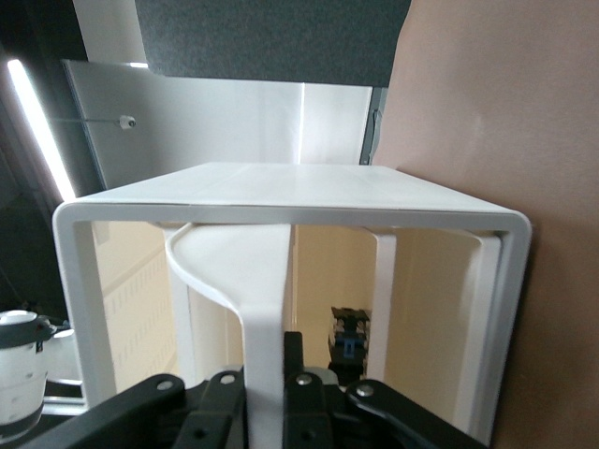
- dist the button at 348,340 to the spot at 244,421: 0.21 m
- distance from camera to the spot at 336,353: 0.30 m
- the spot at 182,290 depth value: 0.24 m
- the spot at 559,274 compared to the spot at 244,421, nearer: The spot at 244,421
